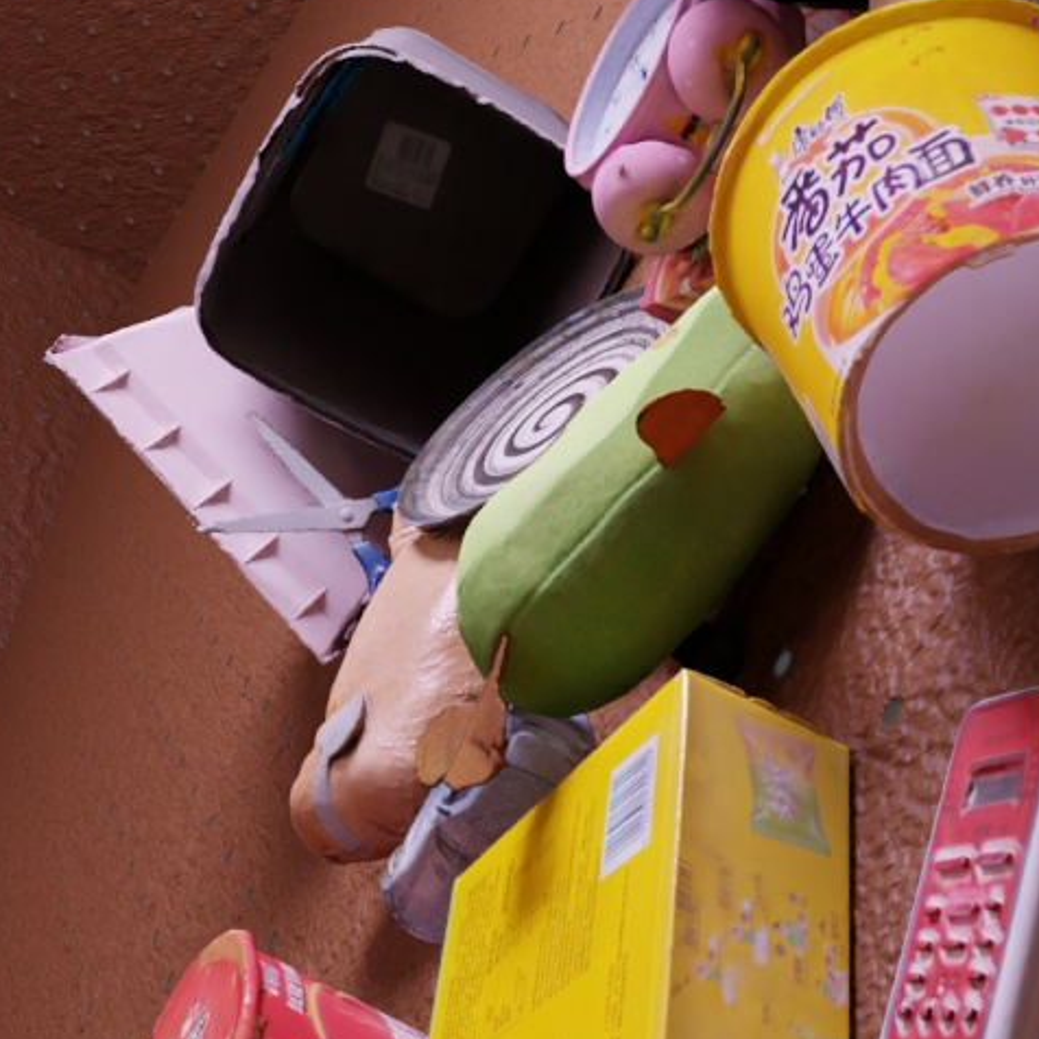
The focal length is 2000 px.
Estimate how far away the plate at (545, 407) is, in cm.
98.4
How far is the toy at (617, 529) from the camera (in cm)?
73.7
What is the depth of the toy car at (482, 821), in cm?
84.0
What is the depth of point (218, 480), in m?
1.111
